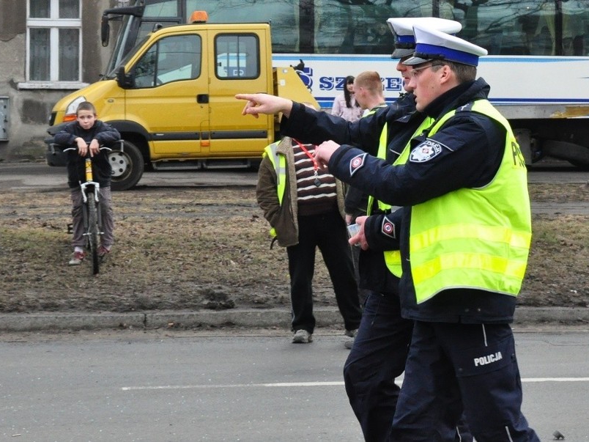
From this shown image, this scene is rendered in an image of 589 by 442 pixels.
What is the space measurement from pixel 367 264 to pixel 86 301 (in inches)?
382

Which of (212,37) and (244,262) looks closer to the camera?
(244,262)

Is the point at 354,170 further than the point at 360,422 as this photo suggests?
No

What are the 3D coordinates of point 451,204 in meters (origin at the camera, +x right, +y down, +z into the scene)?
(0.53, -0.05, 7.27)

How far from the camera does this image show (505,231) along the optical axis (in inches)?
286

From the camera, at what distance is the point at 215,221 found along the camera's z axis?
2416 centimetres

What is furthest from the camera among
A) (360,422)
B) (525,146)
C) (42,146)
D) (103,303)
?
(42,146)

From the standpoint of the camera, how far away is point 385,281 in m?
8.87

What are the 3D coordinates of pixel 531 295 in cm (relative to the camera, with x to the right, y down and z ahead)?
(212, 66, 1920)

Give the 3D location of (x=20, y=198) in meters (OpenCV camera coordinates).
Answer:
(-3.74, -0.31, 29.30)

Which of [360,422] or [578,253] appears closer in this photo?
[360,422]

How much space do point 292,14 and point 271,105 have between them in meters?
29.2

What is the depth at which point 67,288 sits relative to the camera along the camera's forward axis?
19110mm

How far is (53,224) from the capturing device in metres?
23.5

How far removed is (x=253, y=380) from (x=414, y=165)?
6700mm

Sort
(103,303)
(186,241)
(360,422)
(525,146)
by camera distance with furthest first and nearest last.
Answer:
(525,146) > (186,241) > (103,303) > (360,422)

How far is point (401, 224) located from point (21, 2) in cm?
3886

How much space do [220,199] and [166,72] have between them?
384cm

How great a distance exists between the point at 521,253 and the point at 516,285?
0.11 metres

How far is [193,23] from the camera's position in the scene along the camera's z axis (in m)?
33.0

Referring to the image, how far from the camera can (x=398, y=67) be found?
832 centimetres

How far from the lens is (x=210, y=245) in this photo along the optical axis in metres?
21.6

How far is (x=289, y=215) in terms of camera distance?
1564 centimetres
